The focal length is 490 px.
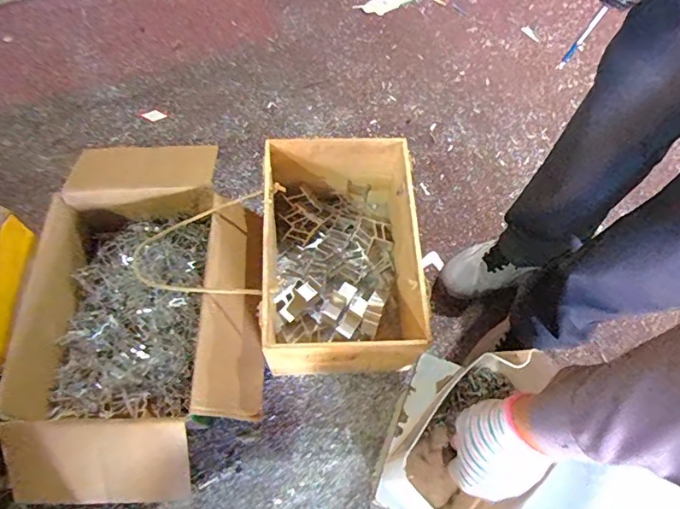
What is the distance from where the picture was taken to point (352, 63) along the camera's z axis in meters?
1.215

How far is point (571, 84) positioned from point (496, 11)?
0.305 meters

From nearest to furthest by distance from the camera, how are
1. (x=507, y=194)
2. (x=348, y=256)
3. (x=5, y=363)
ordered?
1. (x=5, y=363)
2. (x=348, y=256)
3. (x=507, y=194)

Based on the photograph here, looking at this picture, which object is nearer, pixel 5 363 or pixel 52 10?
pixel 5 363

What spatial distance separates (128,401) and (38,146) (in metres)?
0.611

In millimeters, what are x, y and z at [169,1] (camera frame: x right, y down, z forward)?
(-431, -640, 1242)

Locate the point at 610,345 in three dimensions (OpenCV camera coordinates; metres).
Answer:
(0.514, 0.173, 0.934)

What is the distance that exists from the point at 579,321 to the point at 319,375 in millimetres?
440

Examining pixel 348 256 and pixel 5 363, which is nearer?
pixel 5 363

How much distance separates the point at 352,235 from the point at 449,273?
0.202 meters

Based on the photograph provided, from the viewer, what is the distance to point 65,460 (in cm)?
69.7

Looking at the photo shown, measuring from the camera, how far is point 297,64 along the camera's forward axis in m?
1.207

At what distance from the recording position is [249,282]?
2.636ft

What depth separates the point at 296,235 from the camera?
3.157 ft

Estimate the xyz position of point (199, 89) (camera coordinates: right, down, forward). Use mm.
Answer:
(-330, -388, 1154)

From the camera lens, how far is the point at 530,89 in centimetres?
120.7

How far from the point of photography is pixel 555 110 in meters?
1.181

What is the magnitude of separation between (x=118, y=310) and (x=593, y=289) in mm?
765

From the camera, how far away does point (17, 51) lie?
1.142 m

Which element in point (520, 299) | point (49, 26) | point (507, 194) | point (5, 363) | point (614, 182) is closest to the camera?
point (614, 182)

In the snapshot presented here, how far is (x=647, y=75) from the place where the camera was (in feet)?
1.589

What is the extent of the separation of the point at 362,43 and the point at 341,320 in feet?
2.481
